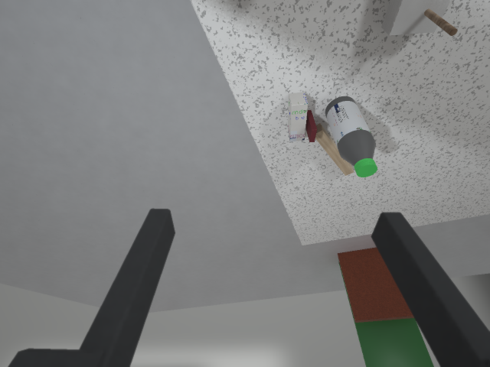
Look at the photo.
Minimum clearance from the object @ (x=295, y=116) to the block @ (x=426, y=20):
0.138 meters
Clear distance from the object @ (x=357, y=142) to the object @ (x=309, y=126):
0.027 meters
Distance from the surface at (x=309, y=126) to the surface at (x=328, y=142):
0.082 meters
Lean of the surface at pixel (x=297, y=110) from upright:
90°
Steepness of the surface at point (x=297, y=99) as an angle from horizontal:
90°
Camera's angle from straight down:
52°
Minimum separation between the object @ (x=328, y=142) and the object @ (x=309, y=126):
0.016 meters
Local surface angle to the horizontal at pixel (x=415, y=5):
0°
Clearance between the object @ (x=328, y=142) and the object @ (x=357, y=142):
0.016 meters
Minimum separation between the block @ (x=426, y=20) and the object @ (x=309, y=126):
0.158 meters
